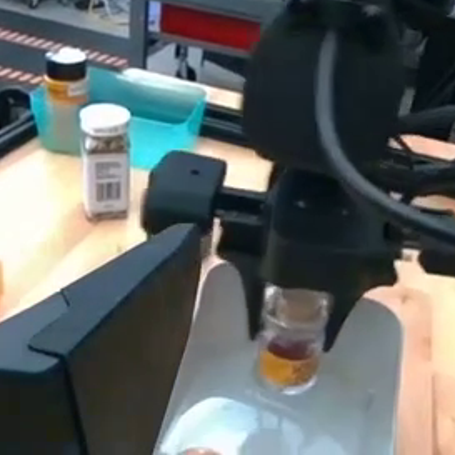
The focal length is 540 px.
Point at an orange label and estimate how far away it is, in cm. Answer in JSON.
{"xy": [289, 372], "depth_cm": 32.6}
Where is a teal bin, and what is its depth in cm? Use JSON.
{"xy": [162, 99], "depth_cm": 71.0}
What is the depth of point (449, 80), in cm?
114.3
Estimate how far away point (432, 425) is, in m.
0.39
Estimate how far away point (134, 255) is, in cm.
8.8
